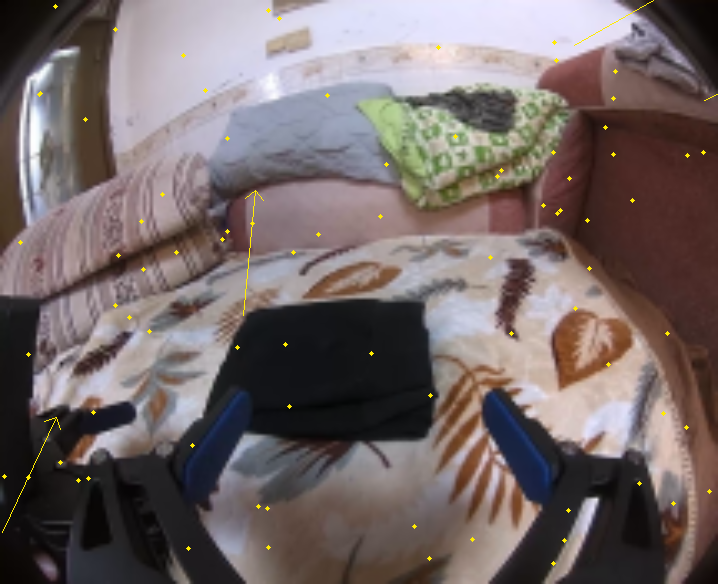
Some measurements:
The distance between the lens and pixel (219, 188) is 663 millimetres.
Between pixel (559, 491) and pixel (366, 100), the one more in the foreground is pixel (559, 491).
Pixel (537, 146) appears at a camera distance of 468 millimetres.
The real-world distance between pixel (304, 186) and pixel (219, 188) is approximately 270 millimetres.
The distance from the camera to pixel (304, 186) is 640 millimetres.
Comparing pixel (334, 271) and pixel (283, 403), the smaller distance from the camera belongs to pixel (283, 403).
